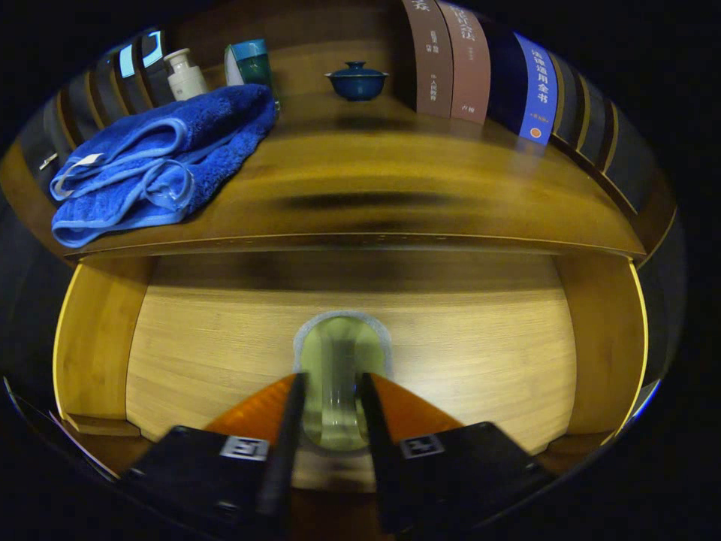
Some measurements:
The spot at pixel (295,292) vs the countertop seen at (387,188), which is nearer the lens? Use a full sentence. Depth-wise, of the spot at pixel (295,292) and the countertop seen at (387,188), the nearer is the countertop seen at (387,188).
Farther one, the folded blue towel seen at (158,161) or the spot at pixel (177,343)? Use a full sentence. Out of the folded blue towel seen at (158,161) and the spot at pixel (177,343), the one further from the camera is the spot at pixel (177,343).
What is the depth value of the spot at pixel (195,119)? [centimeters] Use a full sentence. The spot at pixel (195,119) is at a depth of 8.5 centimetres.
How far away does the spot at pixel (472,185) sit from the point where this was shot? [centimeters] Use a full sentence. From the lens, the spot at pixel (472,185) is about 12.4 centimetres away.
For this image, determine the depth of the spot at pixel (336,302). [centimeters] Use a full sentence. The scene depth at the spot at pixel (336,302) is 21.2 centimetres.
